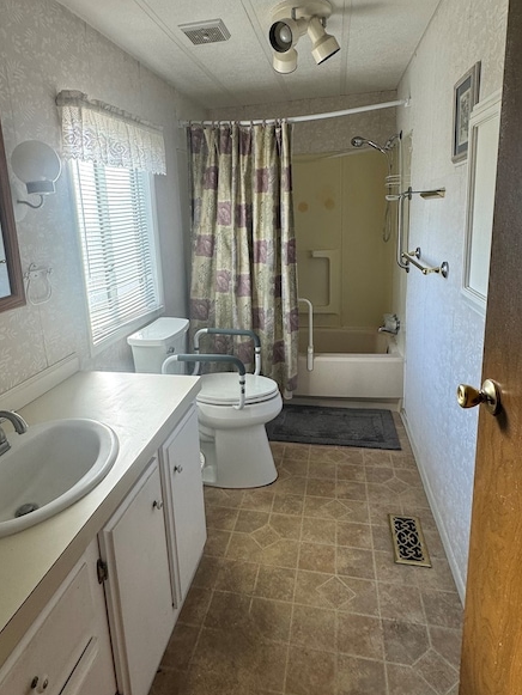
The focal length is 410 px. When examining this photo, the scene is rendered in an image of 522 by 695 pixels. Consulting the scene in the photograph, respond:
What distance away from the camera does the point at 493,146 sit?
1.21 m

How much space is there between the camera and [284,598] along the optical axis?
1747mm

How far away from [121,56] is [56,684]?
239 cm

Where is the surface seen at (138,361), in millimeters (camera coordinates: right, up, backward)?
(-647, -60, -2149)

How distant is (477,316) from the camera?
1431mm

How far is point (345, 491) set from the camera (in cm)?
234

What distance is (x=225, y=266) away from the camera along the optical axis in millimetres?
2829

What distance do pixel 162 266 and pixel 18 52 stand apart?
140 cm

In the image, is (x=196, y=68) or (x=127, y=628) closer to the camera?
(x=127, y=628)

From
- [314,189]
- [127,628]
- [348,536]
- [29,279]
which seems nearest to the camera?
[127,628]

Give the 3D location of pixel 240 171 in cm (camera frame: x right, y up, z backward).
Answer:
(-15, 120, -266)

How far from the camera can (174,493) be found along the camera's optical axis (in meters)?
1.49

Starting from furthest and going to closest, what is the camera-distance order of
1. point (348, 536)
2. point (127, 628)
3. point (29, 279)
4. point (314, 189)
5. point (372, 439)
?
1. point (314, 189)
2. point (372, 439)
3. point (348, 536)
4. point (29, 279)
5. point (127, 628)

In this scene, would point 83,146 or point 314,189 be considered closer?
point 83,146

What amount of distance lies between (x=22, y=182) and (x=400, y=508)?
2.20m

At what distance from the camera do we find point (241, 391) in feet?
7.32

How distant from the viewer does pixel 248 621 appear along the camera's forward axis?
166 cm

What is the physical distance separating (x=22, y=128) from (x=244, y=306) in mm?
1790

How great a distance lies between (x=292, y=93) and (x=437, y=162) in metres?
1.59

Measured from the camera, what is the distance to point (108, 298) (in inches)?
78.0

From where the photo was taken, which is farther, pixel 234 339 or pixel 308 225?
pixel 308 225

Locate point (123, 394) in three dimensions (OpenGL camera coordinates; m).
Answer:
(-0.51, -0.16, -1.52)

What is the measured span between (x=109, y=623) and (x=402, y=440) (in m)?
2.07
